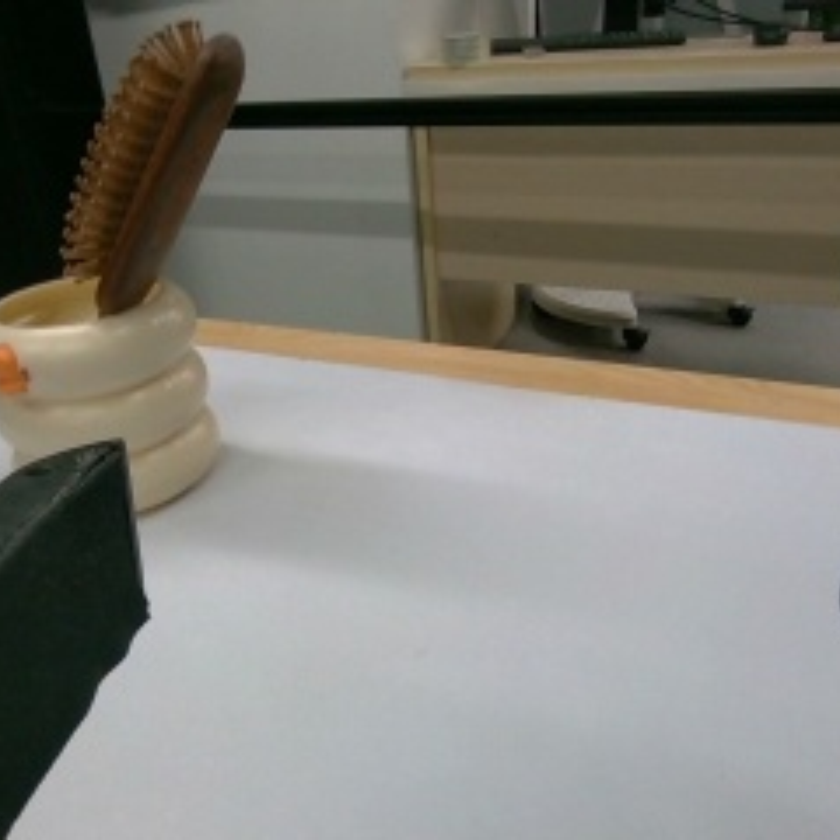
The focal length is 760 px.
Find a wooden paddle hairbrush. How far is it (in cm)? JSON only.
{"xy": [169, 113], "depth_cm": 29.5}
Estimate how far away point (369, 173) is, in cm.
153.3
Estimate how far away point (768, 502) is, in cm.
35.0
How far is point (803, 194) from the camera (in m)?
1.274
